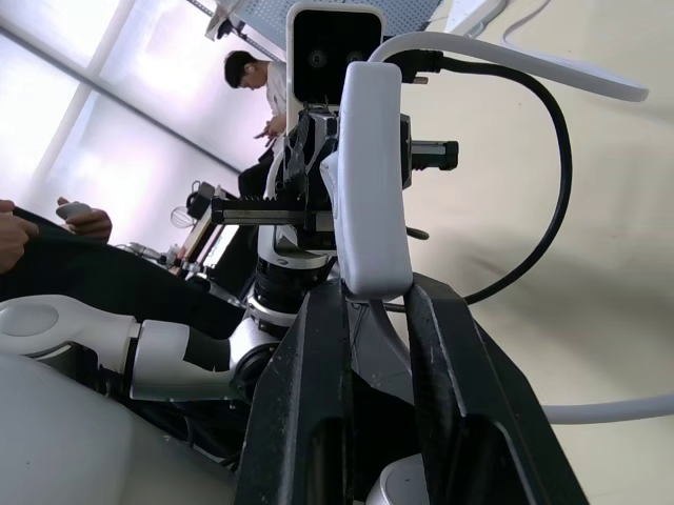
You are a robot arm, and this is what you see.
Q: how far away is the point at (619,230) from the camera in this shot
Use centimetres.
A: The depth is 25.6 centimetres.
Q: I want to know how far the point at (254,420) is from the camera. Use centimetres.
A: That's 6.2 centimetres.
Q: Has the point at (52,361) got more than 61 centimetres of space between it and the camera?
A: no
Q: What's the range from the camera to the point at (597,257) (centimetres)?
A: The depth is 26.0 centimetres.
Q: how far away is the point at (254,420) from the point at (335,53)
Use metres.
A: About 0.182 metres.
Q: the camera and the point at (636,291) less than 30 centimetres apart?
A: yes
